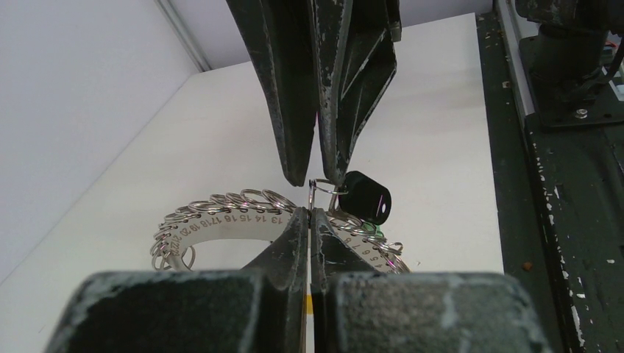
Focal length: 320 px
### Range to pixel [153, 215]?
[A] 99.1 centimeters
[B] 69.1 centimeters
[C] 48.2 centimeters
C

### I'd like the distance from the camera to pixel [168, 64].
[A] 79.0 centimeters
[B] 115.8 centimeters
A

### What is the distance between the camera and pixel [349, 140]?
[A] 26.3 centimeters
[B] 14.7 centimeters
B

